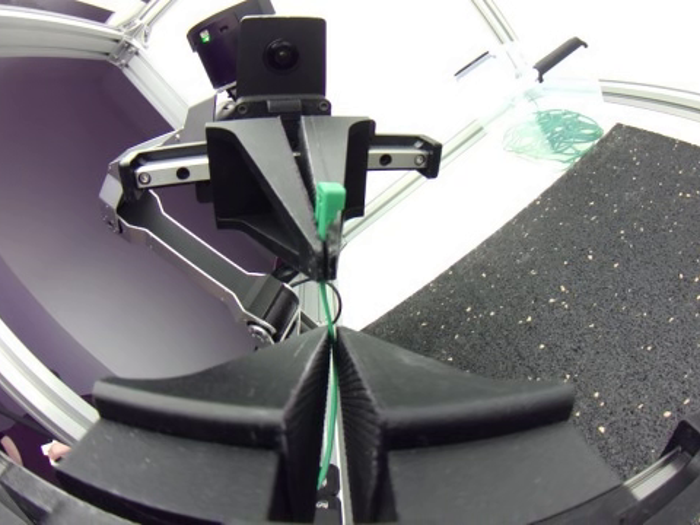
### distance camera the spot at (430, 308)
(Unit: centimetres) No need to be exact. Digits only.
43

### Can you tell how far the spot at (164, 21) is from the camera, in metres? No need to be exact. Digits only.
0.54

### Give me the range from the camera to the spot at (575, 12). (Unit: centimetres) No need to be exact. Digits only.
38

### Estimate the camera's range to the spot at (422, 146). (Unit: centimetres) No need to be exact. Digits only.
17

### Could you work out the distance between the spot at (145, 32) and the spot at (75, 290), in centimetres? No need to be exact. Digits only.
119

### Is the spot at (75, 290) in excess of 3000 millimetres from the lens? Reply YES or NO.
NO

